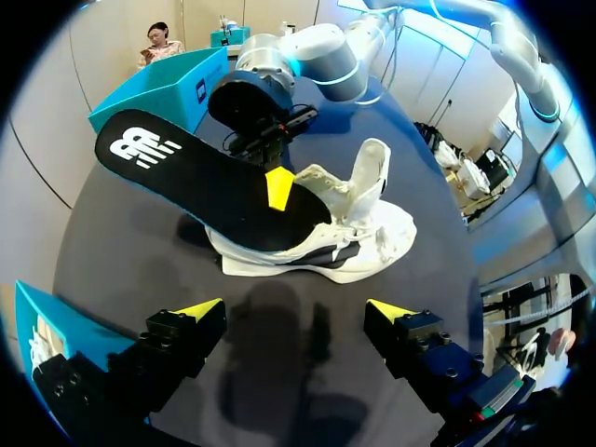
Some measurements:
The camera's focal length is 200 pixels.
The depth of the spot at pixel [399, 206] is 33.8 centimeters.
The spot at pixel [189, 222] is at a depth of 27.4 centimeters.
Measured point to point, the spot at pixel [323, 248] and the spot at pixel [205, 379] are 22.9 centimeters apart.
In terms of distance to the camera, between the spot at pixel [207, 206] and the spot at pixel [269, 268] the larger belongs to the spot at pixel [269, 268].
distance from the spot at pixel [353, 132] to the spot at pixel [269, 268] is roughly 37.7 centimeters
With the spot at pixel [205, 379] set to zero depth, the spot at pixel [353, 132] sits at 24.7 centimeters.
